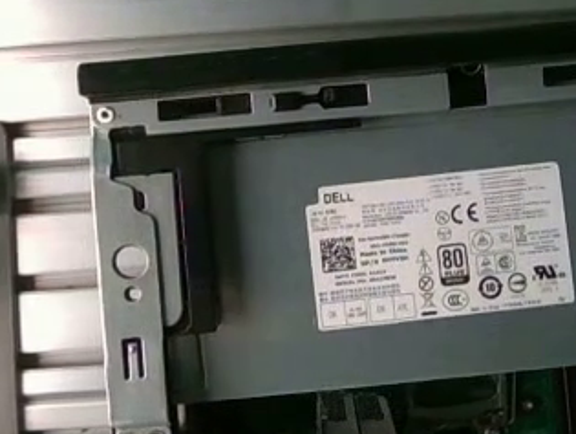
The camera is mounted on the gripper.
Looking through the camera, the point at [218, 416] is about 36.2 centimetres away.
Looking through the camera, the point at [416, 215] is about 21.9 centimetres away.
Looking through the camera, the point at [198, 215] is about 20.8 centimetres away.
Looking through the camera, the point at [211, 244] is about 21.3 centimetres away.
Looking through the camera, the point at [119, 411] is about 20.6 centimetres away.
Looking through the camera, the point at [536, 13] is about 37.1 centimetres away.
